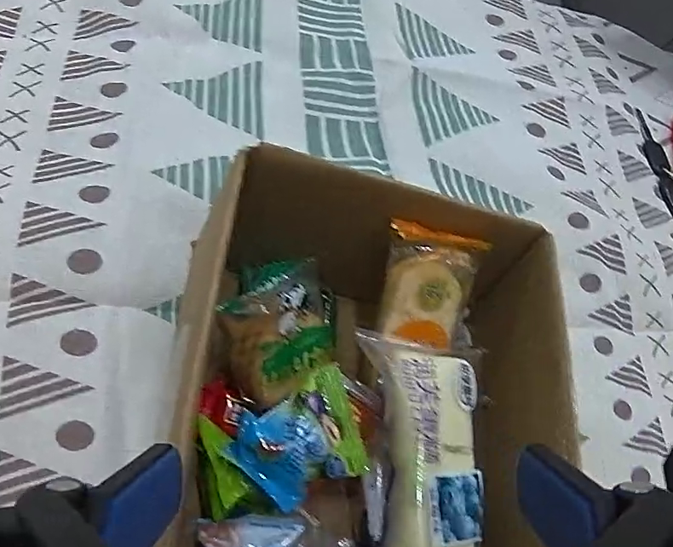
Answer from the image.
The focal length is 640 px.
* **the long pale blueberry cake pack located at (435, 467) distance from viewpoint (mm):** 247
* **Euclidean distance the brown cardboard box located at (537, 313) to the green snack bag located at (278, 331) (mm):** 124
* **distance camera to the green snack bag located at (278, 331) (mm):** 272
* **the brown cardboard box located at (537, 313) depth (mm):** 293
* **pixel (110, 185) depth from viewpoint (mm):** 349
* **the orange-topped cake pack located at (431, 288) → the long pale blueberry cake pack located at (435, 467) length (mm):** 86
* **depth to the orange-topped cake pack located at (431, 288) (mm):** 295
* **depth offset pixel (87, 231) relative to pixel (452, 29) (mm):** -194
